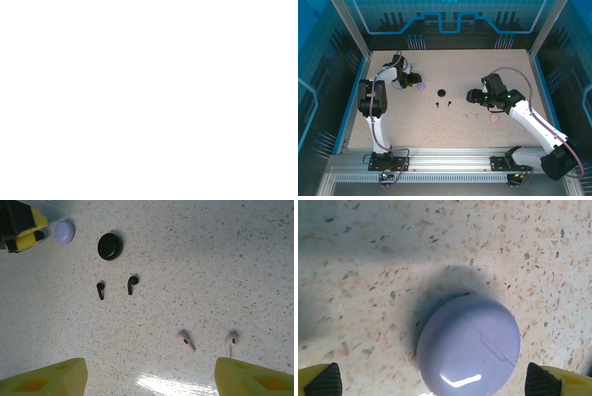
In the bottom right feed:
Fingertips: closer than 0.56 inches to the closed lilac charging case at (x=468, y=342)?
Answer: nope
